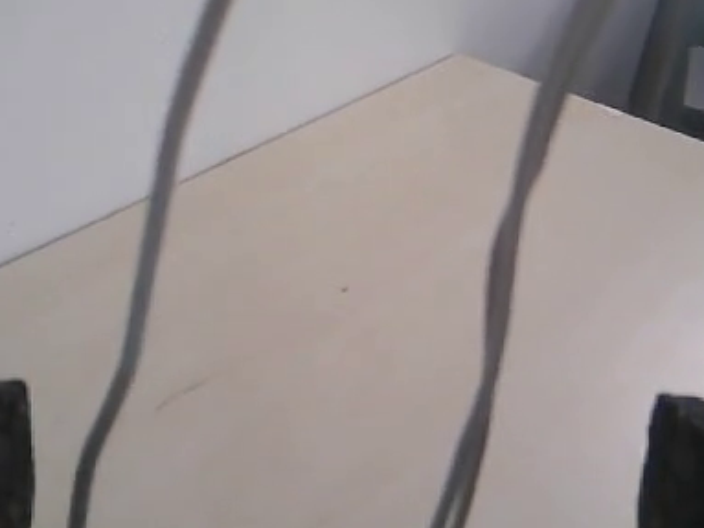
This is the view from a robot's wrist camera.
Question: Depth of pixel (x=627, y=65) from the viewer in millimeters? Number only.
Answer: 1230

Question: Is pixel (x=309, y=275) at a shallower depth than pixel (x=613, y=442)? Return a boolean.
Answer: False

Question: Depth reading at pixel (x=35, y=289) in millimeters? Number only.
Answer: 478

